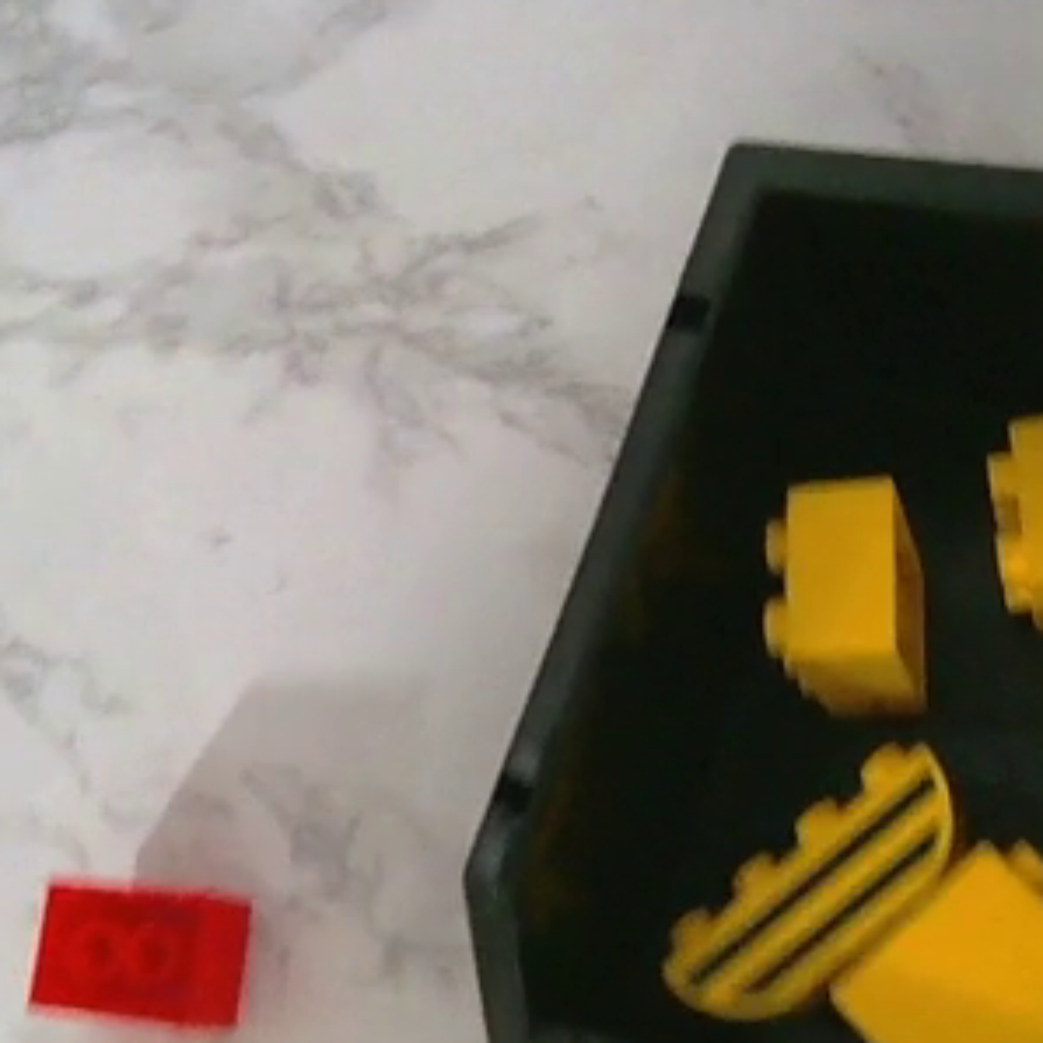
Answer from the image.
If you rotated this photo by 180 degrees, would the yellow brick at pixel column 841, row 628 be the lower of the two, compared with the yellow lego at pixel column 981, row 988?
=> Yes.
One person says the yellow lego at pixel column 981, row 988 is left of the red lego at pixel column 141, row 953 in the camera view; another says right. Which word did the correct person use: left or right?
=> Right.
Measuring sideways from the red lego at pixel column 141, row 953, which edge of the frame, left or right, could a ruler reach in the shortest distance?
=> Left.
